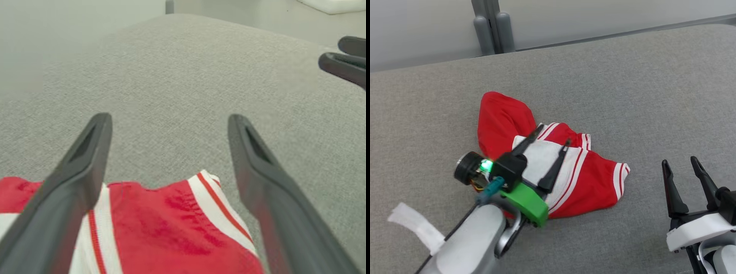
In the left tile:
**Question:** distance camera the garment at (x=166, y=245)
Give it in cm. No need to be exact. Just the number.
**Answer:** 17

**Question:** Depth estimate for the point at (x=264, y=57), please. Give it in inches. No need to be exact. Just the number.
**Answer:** 17

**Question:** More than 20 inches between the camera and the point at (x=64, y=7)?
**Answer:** yes

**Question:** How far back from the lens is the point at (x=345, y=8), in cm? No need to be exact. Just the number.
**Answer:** 198

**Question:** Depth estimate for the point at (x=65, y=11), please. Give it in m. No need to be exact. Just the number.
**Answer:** 0.73

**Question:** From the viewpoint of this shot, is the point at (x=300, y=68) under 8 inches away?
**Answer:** no

